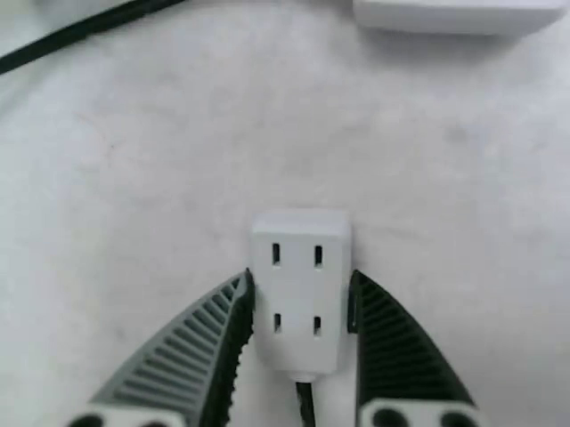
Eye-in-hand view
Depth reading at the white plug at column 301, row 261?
121 mm
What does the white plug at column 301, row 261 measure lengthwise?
58 mm
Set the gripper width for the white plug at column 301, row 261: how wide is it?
28 mm
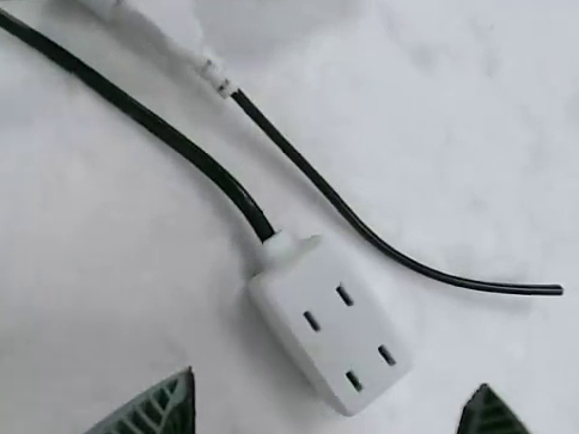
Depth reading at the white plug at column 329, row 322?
163 mm
